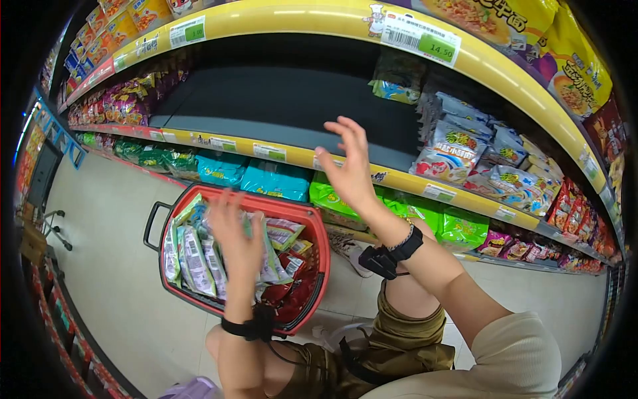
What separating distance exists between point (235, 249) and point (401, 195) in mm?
453

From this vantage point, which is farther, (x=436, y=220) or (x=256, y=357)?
(x=436, y=220)

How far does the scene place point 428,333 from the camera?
346 mm

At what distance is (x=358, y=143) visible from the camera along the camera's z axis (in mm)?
301

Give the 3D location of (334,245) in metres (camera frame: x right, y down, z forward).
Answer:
(0.032, 0.177, 0.774)

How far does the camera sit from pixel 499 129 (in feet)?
0.885

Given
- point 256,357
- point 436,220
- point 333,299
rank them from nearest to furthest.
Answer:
point 256,357 < point 436,220 < point 333,299

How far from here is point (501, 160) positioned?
1.010 feet

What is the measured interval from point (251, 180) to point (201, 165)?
0.203 meters

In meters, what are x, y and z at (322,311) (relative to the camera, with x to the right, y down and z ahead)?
(-0.016, 0.431, 0.703)

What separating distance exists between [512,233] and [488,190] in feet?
1.634

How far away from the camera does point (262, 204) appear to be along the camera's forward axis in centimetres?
49.9

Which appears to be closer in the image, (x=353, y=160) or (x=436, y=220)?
(x=353, y=160)

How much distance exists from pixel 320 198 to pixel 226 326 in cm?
38.2

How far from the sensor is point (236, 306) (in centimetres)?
26.0

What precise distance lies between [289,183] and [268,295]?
0.306m

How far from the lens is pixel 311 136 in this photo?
40.9cm

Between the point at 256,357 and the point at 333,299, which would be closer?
the point at 256,357

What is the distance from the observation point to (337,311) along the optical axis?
2.297 feet

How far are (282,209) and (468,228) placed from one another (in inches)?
21.84

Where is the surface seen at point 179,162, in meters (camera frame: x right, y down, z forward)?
(-0.522, -0.131, 0.584)

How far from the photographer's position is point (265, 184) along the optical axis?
571mm

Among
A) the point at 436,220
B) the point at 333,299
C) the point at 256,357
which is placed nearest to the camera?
the point at 256,357
